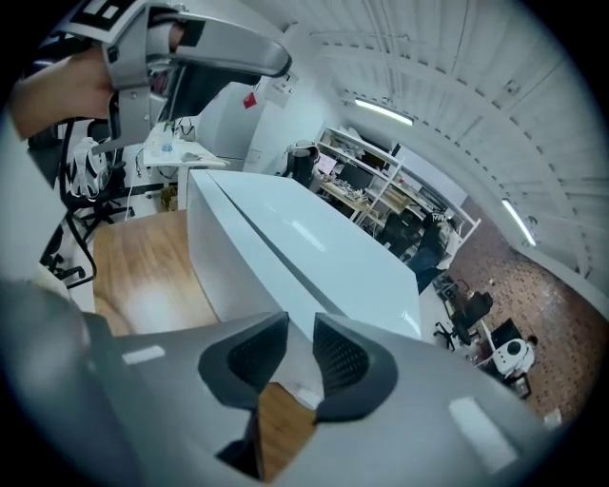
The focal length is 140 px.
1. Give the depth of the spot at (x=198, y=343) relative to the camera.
Approximately 4.7 centimeters
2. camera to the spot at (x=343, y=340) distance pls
Approximately 6.6 centimeters
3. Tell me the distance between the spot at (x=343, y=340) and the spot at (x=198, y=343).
Approximately 7.2 centimeters
